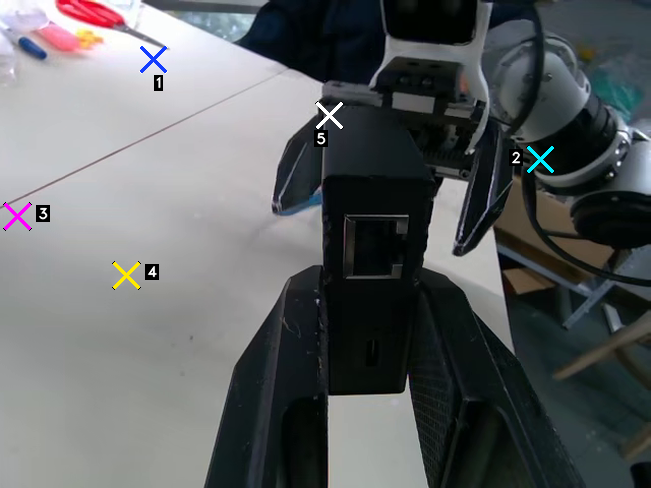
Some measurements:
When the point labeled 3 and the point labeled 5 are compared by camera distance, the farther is the point labeled 3.
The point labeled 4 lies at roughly 24.8 cm from the camera.
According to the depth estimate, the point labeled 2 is 27.4 cm from the camera.
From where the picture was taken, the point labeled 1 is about 50.3 cm away.
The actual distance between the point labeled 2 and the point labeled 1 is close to 46.5 cm.
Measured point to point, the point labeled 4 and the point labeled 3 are 8.2 cm apart.
